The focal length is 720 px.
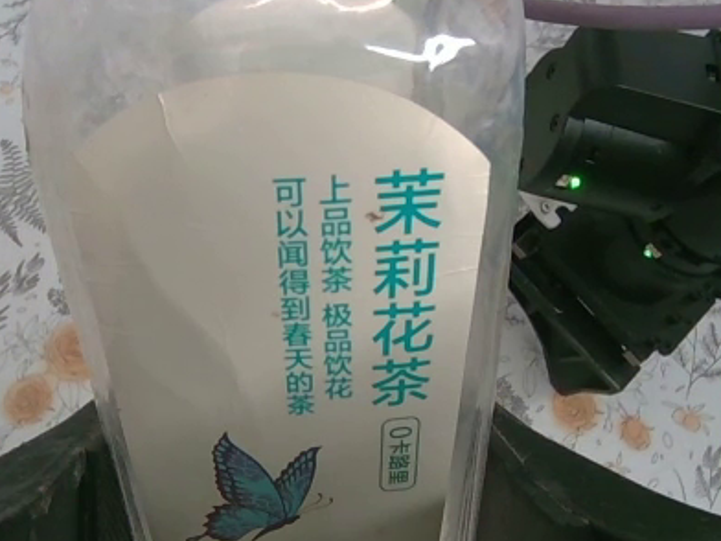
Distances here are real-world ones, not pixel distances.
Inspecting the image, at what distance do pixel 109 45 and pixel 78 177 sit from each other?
0.013m

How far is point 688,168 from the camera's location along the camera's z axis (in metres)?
0.282

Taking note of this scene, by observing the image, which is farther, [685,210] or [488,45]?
[685,210]

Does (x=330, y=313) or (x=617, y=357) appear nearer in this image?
(x=330, y=313)

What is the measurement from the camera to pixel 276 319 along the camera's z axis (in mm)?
77

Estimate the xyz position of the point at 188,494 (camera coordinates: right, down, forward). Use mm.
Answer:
(-23, 29, 92)

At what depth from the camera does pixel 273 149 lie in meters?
0.068

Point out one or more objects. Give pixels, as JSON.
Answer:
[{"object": "clear bottle", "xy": [287, 295]}]

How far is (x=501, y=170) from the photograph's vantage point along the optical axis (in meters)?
0.078

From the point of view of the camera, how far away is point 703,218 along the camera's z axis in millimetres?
309

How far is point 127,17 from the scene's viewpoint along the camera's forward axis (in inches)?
2.71

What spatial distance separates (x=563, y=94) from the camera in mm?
277

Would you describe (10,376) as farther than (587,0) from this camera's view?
No

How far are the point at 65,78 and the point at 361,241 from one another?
3.5cm

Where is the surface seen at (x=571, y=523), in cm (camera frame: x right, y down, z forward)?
(2.2, 2.7, 7.7)

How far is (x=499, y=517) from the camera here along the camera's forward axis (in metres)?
0.100

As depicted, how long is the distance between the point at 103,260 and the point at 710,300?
0.377 meters

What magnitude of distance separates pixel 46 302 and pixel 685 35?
376 millimetres
